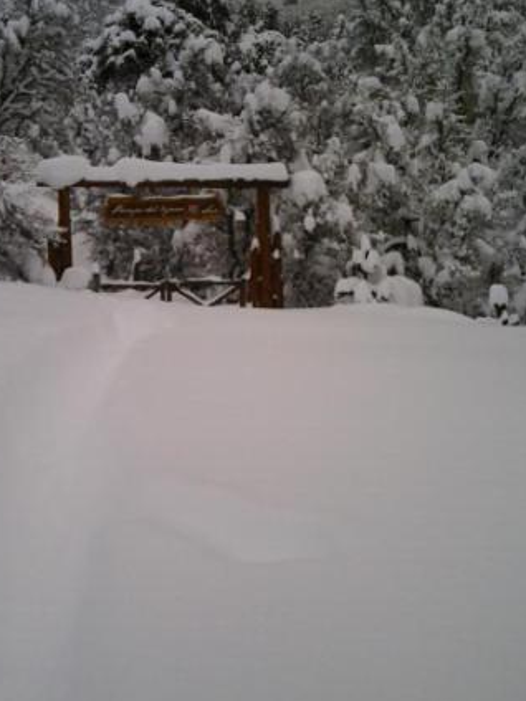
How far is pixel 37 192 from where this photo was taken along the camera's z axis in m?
12.7

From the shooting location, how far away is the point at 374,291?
572 inches

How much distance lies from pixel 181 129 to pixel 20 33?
4842mm

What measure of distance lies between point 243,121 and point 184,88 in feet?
10.5

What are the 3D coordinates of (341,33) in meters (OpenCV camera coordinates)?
(2.88, -11.69, 23.39)

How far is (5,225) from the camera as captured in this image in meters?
12.6

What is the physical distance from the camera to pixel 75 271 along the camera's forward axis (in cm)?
1250

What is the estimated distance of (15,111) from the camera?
1685 cm

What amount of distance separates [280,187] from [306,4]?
1181 inches

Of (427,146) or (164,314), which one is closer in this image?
(164,314)

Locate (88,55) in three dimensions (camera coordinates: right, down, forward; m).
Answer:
(-5.59, -9.43, 19.97)

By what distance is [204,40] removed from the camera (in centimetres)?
1767

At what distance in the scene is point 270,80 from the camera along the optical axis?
17484 millimetres

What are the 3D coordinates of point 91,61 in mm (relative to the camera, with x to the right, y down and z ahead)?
(-5840, -9812, 21274)

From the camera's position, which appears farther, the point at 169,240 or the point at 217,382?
the point at 169,240

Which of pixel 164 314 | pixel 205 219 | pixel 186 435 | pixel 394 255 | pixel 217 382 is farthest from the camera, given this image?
pixel 394 255

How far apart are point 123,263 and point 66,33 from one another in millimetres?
6506

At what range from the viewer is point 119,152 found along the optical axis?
61.4ft

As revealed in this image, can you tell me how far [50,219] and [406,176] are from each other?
28.5 ft

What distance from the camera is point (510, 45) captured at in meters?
17.6

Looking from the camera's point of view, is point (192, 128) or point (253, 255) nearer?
point (253, 255)

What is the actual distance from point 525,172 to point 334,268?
5470mm

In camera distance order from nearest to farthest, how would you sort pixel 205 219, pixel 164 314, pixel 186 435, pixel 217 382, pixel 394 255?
pixel 186 435 → pixel 217 382 → pixel 164 314 → pixel 205 219 → pixel 394 255
